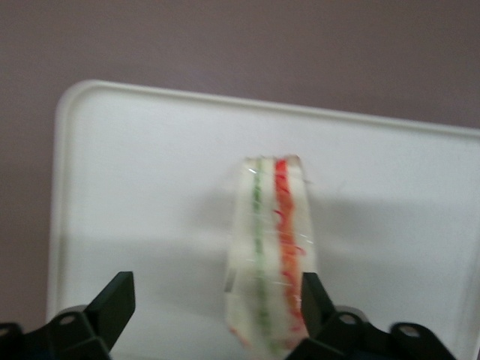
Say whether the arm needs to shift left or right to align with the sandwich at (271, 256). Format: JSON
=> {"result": "right"}
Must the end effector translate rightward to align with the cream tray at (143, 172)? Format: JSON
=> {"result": false}
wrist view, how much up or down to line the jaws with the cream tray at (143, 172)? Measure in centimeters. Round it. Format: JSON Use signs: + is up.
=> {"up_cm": 5}
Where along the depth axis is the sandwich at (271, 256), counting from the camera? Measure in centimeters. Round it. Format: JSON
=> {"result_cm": 22}
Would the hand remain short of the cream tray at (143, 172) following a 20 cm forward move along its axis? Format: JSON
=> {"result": false}
